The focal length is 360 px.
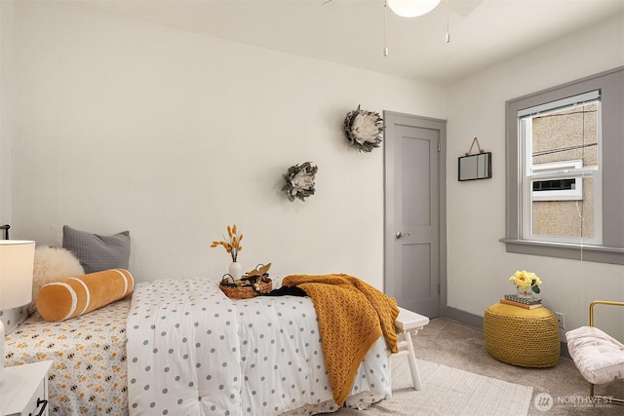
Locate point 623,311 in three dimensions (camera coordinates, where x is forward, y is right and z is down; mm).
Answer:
(2539, 2211, 733)

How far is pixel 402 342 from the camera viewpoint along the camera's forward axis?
239cm

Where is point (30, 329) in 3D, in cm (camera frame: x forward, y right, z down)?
(168, -132, 57)

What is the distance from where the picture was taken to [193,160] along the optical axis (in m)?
2.81

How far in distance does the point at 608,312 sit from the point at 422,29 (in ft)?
8.20

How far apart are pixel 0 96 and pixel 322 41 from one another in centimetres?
222

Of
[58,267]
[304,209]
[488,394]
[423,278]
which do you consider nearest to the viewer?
[58,267]

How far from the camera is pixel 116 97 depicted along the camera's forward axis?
2578 mm

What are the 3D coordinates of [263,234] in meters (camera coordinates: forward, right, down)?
(3.07, -0.41, 0.23)

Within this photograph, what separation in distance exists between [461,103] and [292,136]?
76.0 inches

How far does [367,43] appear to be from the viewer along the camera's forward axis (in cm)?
298

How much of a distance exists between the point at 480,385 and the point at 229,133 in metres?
2.61

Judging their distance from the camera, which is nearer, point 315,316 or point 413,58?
point 315,316

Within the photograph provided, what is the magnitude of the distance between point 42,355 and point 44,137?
5.04 ft

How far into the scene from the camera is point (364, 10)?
2.47 meters

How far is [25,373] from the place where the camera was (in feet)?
4.20

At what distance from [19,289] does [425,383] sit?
2322 millimetres

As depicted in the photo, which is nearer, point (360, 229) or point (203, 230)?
point (203, 230)

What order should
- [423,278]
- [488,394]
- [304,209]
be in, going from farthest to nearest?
[423,278] → [304,209] → [488,394]

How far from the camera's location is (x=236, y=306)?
1959 mm

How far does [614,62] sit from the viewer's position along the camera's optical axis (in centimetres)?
259

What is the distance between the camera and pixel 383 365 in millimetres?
2035

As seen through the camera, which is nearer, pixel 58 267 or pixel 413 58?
pixel 58 267
